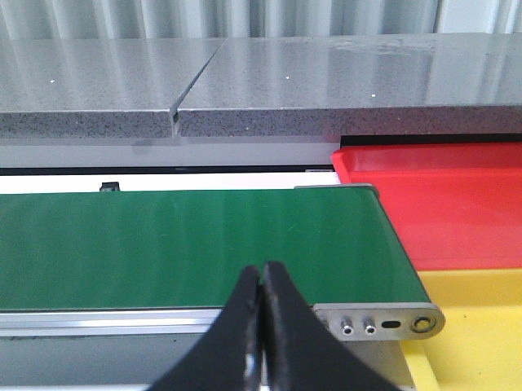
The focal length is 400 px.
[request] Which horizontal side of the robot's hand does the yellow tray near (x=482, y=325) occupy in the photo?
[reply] right
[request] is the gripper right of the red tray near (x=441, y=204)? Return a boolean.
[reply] false
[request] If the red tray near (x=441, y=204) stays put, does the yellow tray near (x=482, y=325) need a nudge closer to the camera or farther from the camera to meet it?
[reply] farther
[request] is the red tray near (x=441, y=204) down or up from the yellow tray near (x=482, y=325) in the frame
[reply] up
